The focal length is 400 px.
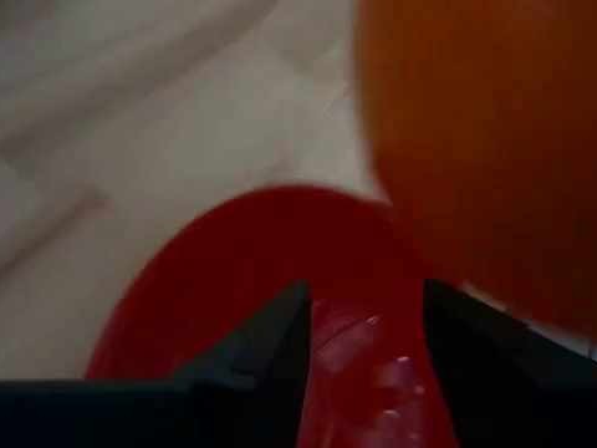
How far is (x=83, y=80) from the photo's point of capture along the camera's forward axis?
1.032 feet

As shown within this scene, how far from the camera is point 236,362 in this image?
0.062 m

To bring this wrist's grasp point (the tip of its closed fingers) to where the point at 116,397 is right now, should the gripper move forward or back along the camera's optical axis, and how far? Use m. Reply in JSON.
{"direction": "back", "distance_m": 0.072}

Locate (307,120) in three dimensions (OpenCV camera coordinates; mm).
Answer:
(11, -112, 437)

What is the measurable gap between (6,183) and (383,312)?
25.8cm

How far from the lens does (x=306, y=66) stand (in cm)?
46.5

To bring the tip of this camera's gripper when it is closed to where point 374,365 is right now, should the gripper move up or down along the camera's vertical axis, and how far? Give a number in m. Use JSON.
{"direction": "down", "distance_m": 0.079}

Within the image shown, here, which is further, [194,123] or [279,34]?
[279,34]

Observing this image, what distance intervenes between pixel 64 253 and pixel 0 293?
0.038 m

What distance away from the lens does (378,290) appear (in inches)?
11.18

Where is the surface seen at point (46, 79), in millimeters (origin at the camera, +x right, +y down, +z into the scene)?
(-176, -102, 300)

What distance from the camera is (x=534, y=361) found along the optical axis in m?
0.060

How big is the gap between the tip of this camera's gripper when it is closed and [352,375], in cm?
18.7

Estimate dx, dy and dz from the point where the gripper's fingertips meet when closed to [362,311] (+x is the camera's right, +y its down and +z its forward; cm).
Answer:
(2.6, 4.3, 17.6)

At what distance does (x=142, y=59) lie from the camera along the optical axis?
1.144 feet

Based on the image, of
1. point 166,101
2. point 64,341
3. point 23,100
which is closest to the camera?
point 64,341

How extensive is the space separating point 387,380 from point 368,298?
0.058 metres

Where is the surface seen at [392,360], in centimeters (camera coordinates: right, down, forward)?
(6.6, 9.6, 27.8)

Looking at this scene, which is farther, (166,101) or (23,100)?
(166,101)

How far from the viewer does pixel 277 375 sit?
0.067 m

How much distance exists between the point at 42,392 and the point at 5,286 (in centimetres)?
25.8

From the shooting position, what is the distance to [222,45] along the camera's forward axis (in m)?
0.403

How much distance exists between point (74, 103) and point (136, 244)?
0.112m

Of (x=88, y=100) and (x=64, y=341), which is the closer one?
(x=64, y=341)

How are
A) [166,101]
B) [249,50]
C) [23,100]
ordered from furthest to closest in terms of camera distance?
1. [249,50]
2. [166,101]
3. [23,100]

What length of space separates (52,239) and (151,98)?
138 millimetres

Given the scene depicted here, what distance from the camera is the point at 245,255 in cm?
24.9
